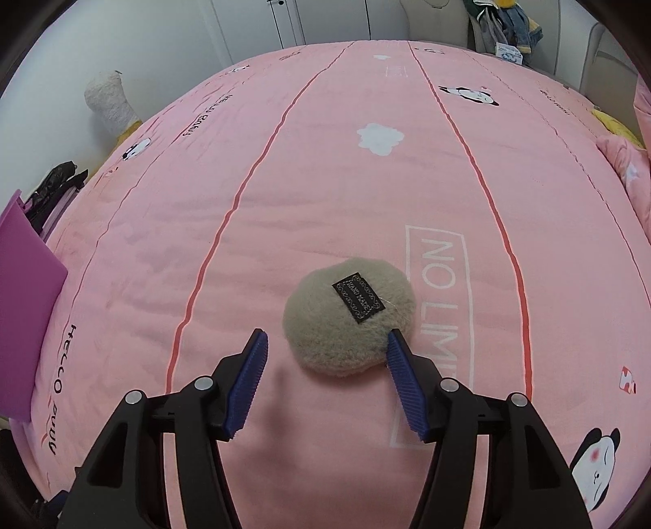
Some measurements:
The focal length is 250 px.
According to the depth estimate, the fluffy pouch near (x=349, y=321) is 11.5 cm from the camera.
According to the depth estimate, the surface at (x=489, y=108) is 29.9 cm from the camera.
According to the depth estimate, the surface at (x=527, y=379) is 11.4 cm from the camera.
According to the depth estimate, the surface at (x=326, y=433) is 12.2 cm from the camera.
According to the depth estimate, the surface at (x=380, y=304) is 11.8 cm from the camera.
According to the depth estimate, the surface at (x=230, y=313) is 17.2 cm from the camera.
